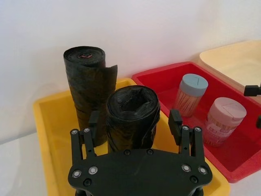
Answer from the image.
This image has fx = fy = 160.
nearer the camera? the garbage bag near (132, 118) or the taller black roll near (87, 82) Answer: the garbage bag
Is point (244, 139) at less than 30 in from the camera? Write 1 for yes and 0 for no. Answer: 1
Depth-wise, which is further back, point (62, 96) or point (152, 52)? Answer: point (152, 52)
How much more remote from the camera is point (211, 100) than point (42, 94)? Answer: 3.8 in
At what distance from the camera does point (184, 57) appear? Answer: 16.6 in
